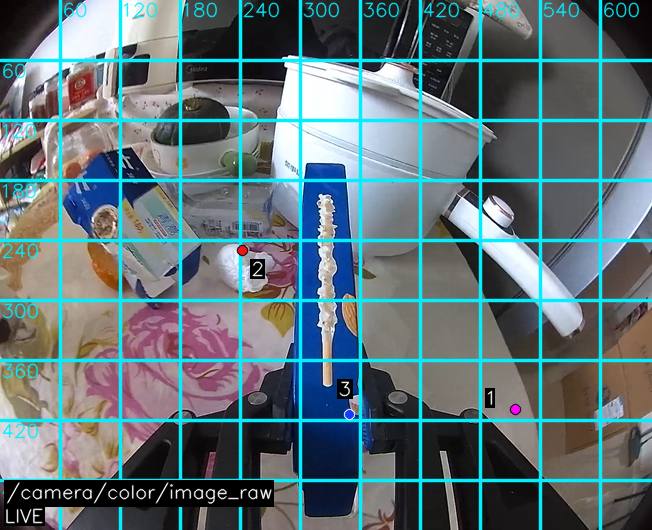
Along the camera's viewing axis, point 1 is 19.2 centimetres out.
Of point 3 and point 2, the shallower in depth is point 3.
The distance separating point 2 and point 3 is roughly 15.1 centimetres.
